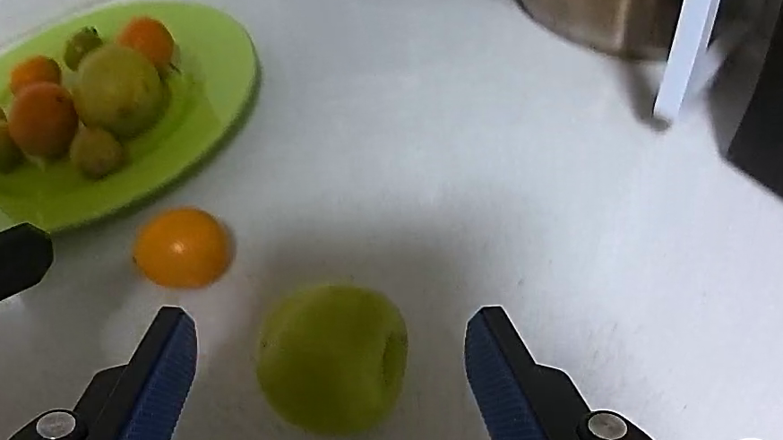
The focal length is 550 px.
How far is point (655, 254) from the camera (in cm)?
21.2
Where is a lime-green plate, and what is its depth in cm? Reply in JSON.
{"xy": [217, 90], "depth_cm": 30.2}
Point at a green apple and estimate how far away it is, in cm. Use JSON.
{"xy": [332, 358], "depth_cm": 14.8}
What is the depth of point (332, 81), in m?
0.322
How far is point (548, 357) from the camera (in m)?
0.185
